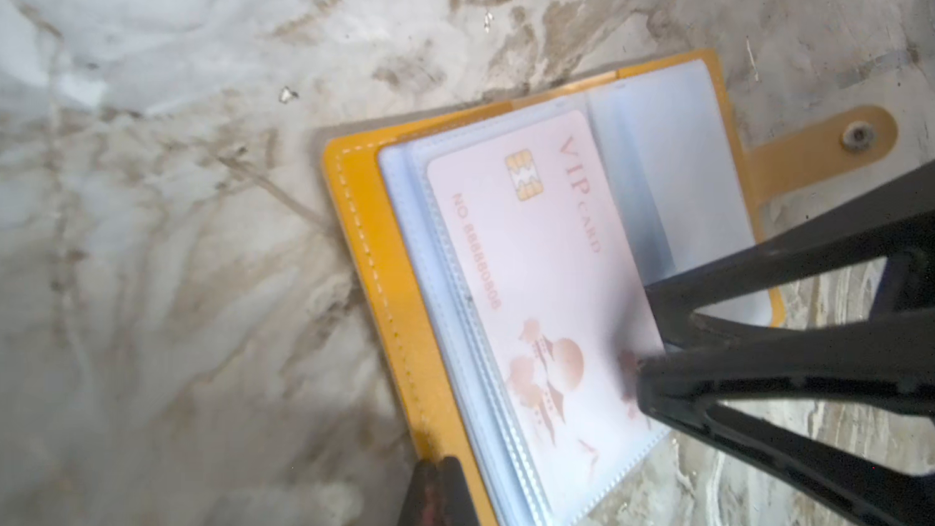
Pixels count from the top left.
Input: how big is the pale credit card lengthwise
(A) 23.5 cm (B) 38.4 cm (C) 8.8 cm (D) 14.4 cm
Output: (C) 8.8 cm
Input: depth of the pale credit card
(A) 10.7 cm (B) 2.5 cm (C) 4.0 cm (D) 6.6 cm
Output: (A) 10.7 cm
